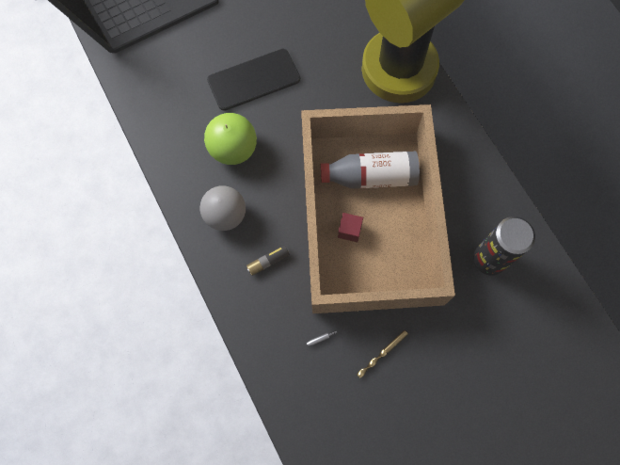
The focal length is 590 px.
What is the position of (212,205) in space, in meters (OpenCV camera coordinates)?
(-0.142, -0.039, 0.868)

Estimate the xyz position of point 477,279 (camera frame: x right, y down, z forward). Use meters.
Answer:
(0.258, 0.072, 0.894)

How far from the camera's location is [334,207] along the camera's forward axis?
930 millimetres

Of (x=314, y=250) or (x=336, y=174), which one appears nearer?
(x=314, y=250)

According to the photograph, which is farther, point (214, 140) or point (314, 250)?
point (214, 140)

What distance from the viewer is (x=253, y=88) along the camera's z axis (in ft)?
3.248

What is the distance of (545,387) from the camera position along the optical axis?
2.767 feet

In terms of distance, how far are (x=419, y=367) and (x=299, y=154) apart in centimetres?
38.5

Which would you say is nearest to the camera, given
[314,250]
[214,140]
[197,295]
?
[314,250]

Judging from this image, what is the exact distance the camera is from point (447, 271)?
2.695ft

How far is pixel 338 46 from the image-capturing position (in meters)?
1.021

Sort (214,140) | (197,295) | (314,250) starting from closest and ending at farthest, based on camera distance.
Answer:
(314,250) → (214,140) → (197,295)

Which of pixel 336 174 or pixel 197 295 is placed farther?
pixel 197 295

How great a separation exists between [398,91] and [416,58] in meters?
0.064

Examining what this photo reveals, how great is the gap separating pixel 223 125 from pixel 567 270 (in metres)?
0.575

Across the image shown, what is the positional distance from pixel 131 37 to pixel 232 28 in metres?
0.171

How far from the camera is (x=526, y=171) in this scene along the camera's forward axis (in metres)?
1.360

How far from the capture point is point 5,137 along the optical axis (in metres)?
1.862

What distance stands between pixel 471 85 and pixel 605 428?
0.871 metres

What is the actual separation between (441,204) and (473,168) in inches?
5.42

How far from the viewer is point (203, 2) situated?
1.038m

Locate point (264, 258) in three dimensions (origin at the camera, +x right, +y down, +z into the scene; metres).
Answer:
(-0.068, 0.039, 0.892)

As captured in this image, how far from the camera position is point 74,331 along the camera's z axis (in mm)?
1679
